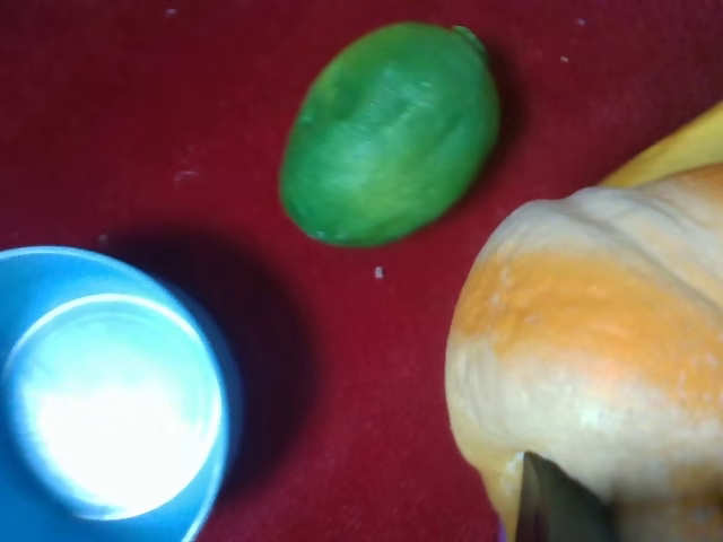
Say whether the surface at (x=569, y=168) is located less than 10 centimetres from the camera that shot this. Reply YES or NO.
NO
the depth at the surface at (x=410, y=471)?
25.1 centimetres from the camera.
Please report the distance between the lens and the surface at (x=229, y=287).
The camera is 25.4 centimetres from the surface at (x=229, y=287).
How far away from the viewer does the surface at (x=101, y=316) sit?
Somewhere near 24.8 centimetres.
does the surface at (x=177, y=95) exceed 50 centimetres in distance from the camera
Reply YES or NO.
NO
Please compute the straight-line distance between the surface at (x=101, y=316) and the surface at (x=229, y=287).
Approximately 4.6 centimetres.
